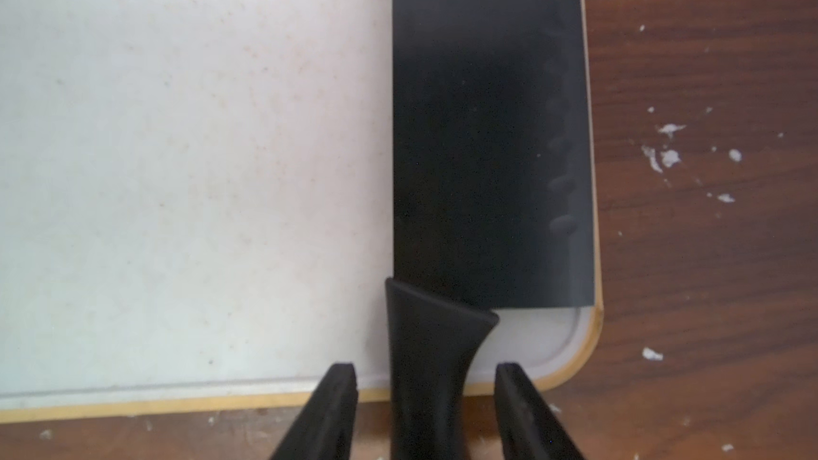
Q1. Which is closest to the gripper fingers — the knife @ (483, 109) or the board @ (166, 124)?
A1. knife

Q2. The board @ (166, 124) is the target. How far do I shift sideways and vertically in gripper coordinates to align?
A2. left by 9.0 cm / up by 5.5 cm

